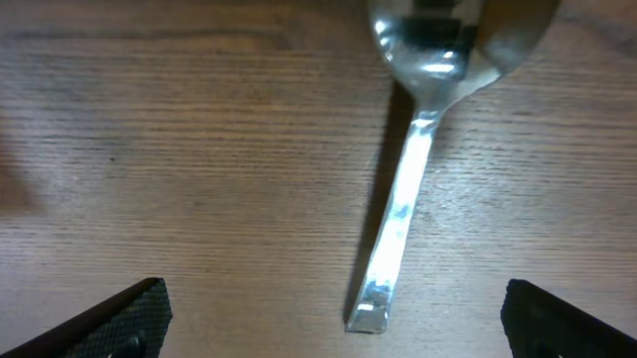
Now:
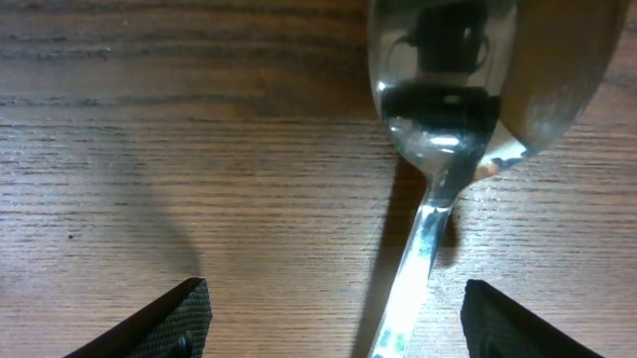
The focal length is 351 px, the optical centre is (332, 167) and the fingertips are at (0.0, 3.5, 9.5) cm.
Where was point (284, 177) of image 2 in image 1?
[295, 106]
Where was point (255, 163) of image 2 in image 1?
[272, 92]
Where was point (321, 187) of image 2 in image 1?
[327, 115]
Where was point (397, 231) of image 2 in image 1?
[391, 157]
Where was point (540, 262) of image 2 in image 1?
[516, 191]
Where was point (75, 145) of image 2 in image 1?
[120, 74]
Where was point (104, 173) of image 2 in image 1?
[143, 100]
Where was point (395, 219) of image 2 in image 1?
[390, 146]
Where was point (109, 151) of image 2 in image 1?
[149, 80]
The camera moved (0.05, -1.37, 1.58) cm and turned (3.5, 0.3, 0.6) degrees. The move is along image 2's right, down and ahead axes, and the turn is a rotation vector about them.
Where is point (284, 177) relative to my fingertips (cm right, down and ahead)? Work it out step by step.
Same point in image 1: (295, 106)
Lens distortion: small
Corrected for the turn = (295, 106) rotated by (-3.5, -0.3, -0.6) degrees = (293, 128)
Disparity in y = 128 − 177 = -49 px
Pixels from centre = 128 − 167 = -39 px
Depth = (focal length × move down − pixels from centre × move ahead) ÷ disparity = (351 × (-1.37) − (-39) × 1.58) ÷ (-49) = (-480.87 − (-61.62)) ÷ (-49) = -419.25 ÷ (-49) = 8.6 cm
Right of the camera = (x − centre x) × depth ÷ focal length = (284 − 332) × 8.6 ÷ 351 = -1.2 cm
Down from the camera = (y − centre y) × depth ÷ focal length = (177 − 167) × 8.6 ÷ 351 = 0.2 cm
Offset = (right, down, depth) − fingertips = (-1.2, 0.2, 8.6) − (0.0, 3.5, 9.5) = (-1.2, -3.3, -0.9) cm
Between the fingers? no
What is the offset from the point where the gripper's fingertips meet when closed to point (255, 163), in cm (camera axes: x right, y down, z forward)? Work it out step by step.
Same point in image 1: (272, 92)
Lens distortion: small
Corrected for the turn = (272, 92) rotated by (-3.5, -0.3, -0.6) degrees = (270, 115)
Disparity in y = 115 − 163 = -48 px
Pixels from centre = 115 − 167 = -52 px
Depth = (focal length × move down − pixels from centre × move ahead) ÷ disparity = (351 × (-1.37) − (-52) × 1.58) ÷ (-48) = (-480.87 − (-82.16)) ÷ (-48) = -398.71 ÷ (-48) = 8.3 cm
Right of the camera = (x − centre x) × depth ÷ focal length = (255 − 332) × 8.3 ÷ 351 = -1.8 cm
Down from the camera = (y − centre y) × depth ÷ focal length = (163 − 167) × 8.3 ÷ 351 = -0.1 cm
Offset = (right, down, depth) − fingertips = (-1.8, -0.1, 8.3) − (0.0, 3.5, 9.5) = (-1.8, -3.6, -1.2) cm
Between the fingers? no
